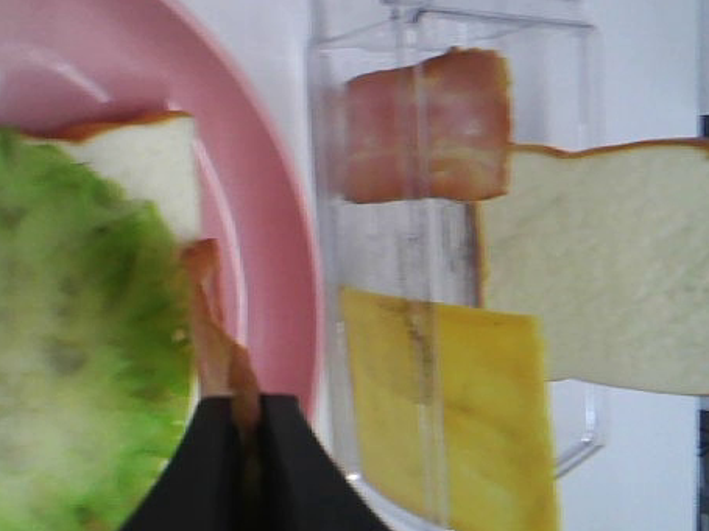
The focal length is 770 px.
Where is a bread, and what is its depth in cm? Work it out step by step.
Location: (613, 243)
Edge pixels: (609, 148), (609, 383)
Span in the image = 383 - 148 = 235 px
Actual span ≈ 9.9 cm
Distance from the camera = focal length × actual span / span in the image = 770 × 9.9 / 235 = 32.4 cm
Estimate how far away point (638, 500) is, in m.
0.522
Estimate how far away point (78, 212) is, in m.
0.188
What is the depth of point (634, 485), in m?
0.516
